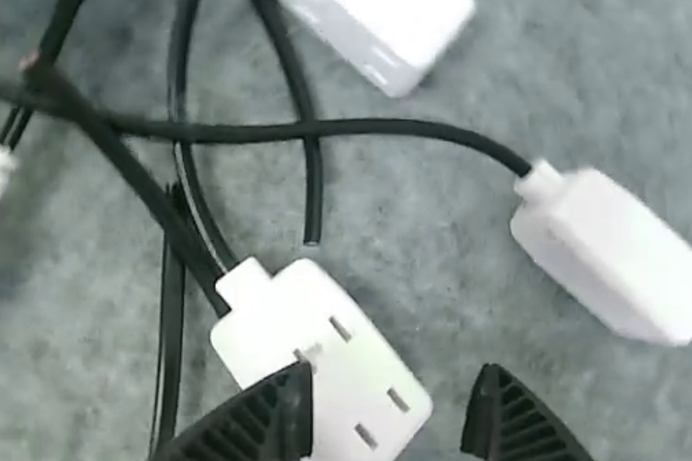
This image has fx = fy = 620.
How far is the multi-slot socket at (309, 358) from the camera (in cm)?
14.8
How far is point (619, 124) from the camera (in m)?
0.20
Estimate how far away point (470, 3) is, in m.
0.15
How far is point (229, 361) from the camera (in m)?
0.15
